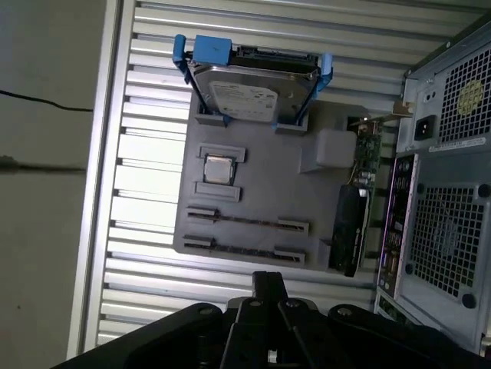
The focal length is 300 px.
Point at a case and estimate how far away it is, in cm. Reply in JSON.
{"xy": [445, 193], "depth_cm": 26.5}
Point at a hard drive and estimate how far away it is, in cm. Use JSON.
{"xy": [249, 91], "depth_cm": 26.5}
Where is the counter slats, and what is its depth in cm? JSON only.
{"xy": [154, 277], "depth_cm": 38.0}
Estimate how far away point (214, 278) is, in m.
0.378
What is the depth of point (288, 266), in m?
0.373
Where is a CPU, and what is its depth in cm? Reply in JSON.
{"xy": [216, 170], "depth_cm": 36.3}
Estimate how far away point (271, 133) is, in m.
0.369
